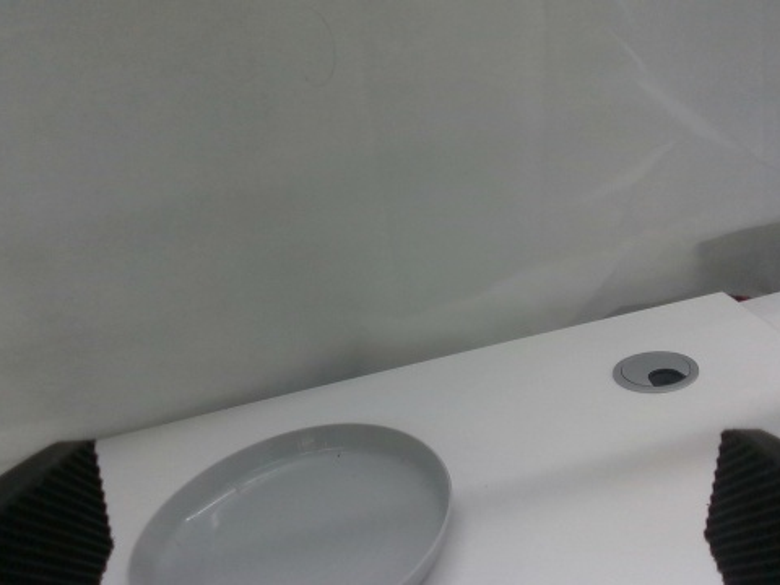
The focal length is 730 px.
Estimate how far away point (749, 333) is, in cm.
55.9
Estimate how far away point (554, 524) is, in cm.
39.8
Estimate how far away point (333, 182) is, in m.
0.577
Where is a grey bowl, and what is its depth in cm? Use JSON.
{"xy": [296, 504], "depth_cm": 46.1}
